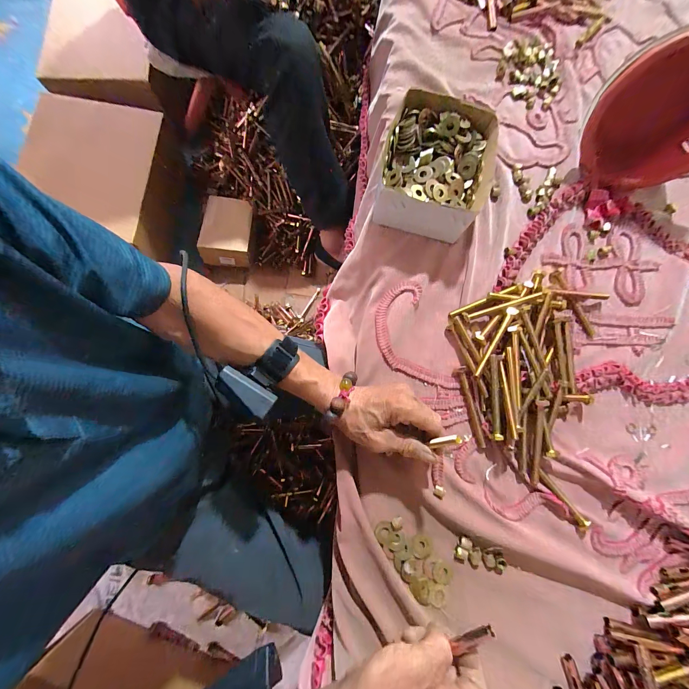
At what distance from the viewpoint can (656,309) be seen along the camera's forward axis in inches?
17.18

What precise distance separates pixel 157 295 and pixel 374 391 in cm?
24.7

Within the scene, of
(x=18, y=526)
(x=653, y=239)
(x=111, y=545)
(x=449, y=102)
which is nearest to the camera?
(x=18, y=526)

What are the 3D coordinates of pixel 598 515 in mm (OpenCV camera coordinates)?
(323, 218, 385)

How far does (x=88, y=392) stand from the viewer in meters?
0.231

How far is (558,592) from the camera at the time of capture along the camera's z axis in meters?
0.367

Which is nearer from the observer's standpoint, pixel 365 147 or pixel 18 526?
pixel 18 526

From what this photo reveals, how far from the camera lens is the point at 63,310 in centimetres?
21.7

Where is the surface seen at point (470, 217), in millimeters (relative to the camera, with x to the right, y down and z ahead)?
(163, -163, 389)

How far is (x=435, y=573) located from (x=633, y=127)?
67.4 cm

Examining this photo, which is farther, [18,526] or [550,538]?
[550,538]

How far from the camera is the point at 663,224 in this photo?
47.2 cm

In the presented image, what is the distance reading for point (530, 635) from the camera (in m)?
0.360

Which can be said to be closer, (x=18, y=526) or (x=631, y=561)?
(x=18, y=526)

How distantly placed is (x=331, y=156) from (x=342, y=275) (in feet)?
1.921

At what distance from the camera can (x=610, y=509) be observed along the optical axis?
38.7cm

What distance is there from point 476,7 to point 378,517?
2.857 ft

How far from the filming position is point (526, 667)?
0.352 meters

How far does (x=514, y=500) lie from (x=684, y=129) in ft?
1.879

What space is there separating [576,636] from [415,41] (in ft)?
2.970

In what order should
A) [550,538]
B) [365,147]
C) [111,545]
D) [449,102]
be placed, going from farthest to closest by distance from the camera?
1. [365,147]
2. [449,102]
3. [550,538]
4. [111,545]

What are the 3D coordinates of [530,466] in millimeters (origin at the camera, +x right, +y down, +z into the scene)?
(237, 156, 385)

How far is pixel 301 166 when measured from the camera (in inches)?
36.65
